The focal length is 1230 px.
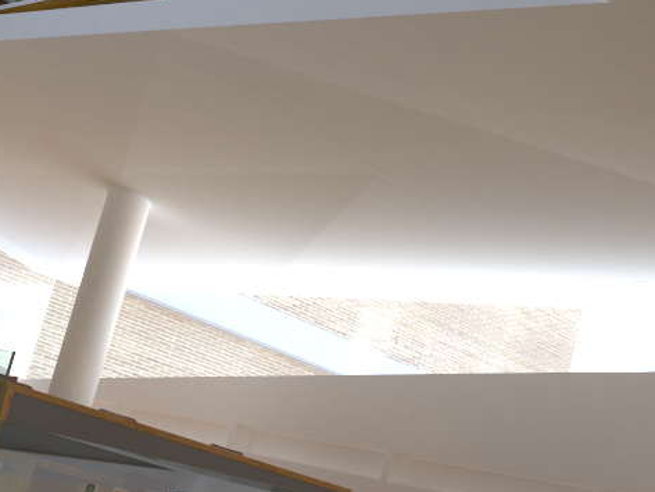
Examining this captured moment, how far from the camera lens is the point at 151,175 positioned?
36.2ft

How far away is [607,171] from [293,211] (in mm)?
3466

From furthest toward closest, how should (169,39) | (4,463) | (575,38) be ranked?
(169,39)
(4,463)
(575,38)

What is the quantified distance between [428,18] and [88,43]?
3090 mm

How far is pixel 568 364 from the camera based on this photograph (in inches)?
385

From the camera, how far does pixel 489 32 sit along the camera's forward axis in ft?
20.4

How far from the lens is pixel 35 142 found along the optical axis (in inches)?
449

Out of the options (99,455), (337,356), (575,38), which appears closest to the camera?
(575,38)

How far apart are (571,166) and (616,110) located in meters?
1.13

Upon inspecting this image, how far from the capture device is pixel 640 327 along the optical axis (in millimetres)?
9428

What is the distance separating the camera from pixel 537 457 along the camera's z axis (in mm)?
9521

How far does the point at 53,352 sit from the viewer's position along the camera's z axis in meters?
15.5

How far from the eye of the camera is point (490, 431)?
993 centimetres

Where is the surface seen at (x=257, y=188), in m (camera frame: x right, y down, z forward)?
(-0.59, -0.48, 10.28)

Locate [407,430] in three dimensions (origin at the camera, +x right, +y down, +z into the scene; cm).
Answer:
(69, 159, 1059)

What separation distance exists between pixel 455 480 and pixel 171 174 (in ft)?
11.8

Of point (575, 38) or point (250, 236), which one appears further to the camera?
point (250, 236)

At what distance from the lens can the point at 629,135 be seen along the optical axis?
6989 millimetres

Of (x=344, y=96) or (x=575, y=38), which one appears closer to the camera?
(x=575, y=38)

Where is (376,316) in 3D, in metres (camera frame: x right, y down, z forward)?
(0.46, 0.66, 11.53)

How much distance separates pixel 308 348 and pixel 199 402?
152cm

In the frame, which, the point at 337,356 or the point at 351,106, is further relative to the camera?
the point at 337,356

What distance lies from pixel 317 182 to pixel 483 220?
1340 millimetres
